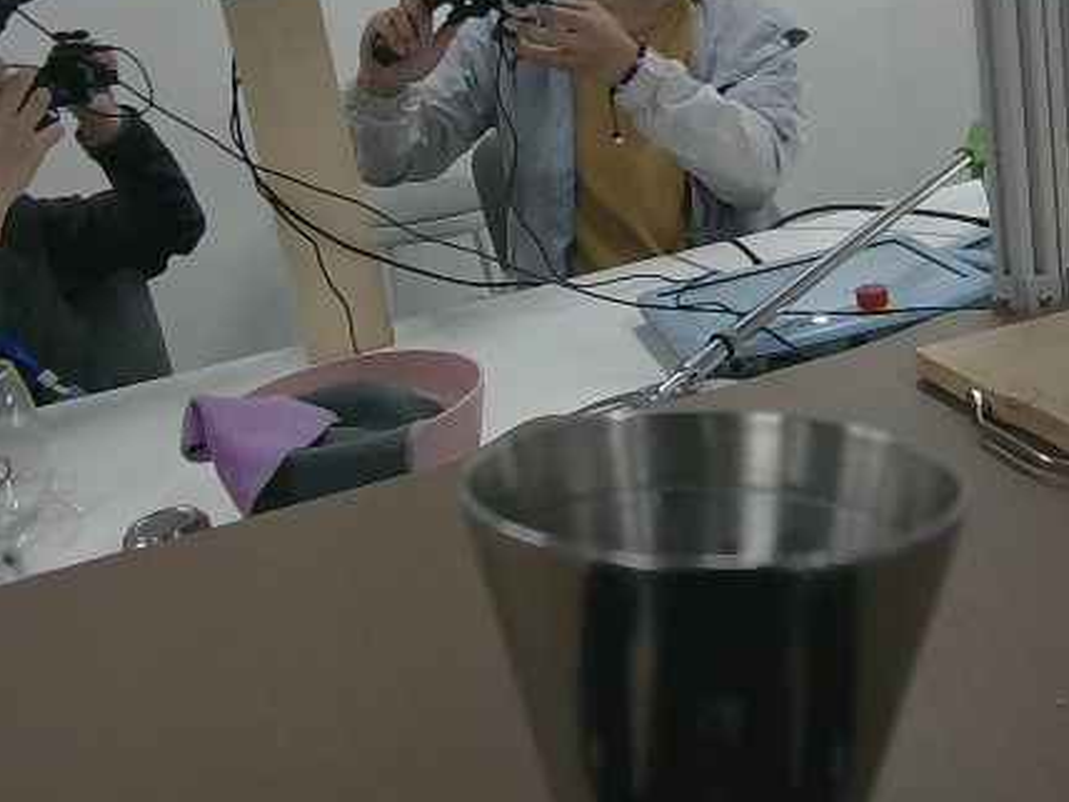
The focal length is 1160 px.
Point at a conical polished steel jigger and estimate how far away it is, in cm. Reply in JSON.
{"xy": [715, 583], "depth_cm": 18.4}
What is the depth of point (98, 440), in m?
1.095
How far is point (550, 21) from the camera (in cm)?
132.8
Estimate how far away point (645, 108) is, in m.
1.381
